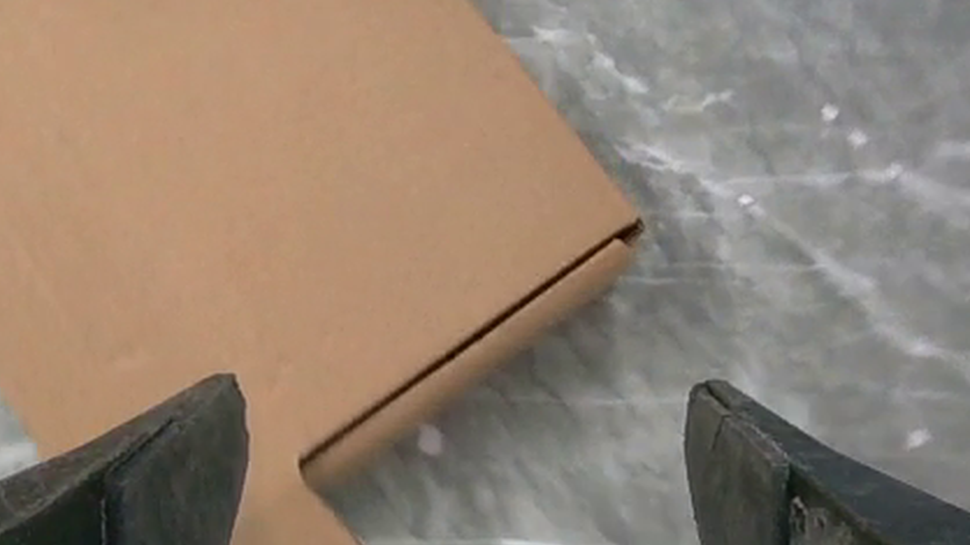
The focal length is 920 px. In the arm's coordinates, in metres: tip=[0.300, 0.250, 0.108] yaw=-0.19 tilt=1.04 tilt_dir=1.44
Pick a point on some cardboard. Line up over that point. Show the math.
Cardboard: at (186, 121)
Spot straight below the gripper: (521, 408)
Error right in the picture ≈ -0.072 m
Error up in the picture ≈ 0.063 m
Picture right, in the arm's axes = (cos(yaw), sin(yaw)) = (cos(-0.19), sin(-0.19)) = (0.982, -0.189)
Picture up, in the arm's axes = (-sin(yaw), cos(yaw)) = (0.189, 0.982)
Move = error right × picture right + error up × picture up = -0.072 × (0.982, -0.189) + 0.063 × (0.189, 0.982) = (-0.059, 0.075) m
Goal = tip + move = (0.300, 0.250) + (-0.059, 0.075) = (0.241, 0.325) m
Length of the move = √((-0.059)² + 0.075²) = 0.095 m
Lined up already (within 0.02 m)? 0.095 ≥ 0.02, so no
